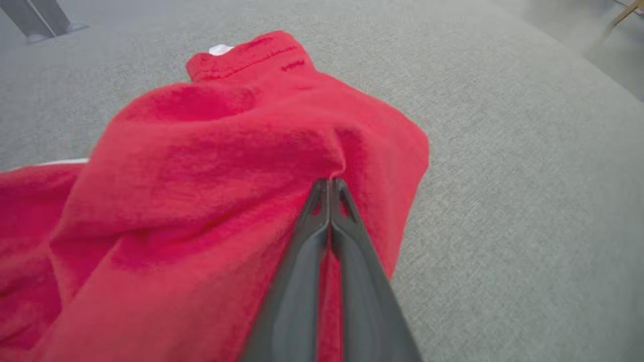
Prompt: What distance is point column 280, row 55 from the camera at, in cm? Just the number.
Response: 18

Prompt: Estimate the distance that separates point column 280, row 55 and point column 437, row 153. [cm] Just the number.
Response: 14

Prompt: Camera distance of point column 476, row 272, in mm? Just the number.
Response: 135

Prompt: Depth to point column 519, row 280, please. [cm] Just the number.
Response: 14

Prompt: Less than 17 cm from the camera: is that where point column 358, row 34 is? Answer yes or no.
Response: no

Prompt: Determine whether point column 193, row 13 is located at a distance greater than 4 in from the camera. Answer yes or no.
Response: yes

